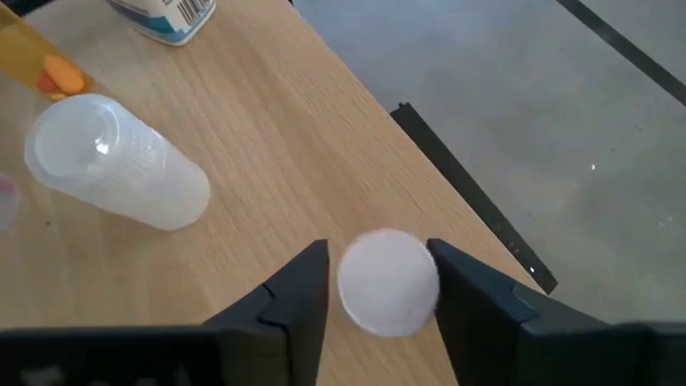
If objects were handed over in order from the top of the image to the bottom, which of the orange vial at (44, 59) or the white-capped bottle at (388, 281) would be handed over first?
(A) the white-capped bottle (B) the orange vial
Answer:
B
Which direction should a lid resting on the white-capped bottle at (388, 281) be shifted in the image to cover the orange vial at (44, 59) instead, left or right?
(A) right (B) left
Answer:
B
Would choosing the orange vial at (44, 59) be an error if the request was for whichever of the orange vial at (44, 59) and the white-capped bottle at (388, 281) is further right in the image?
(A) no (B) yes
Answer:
B
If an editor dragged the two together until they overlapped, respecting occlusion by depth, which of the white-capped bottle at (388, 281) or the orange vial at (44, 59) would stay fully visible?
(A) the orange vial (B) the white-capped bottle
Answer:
B
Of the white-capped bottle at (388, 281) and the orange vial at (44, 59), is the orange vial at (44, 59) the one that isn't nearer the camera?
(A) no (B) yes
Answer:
B
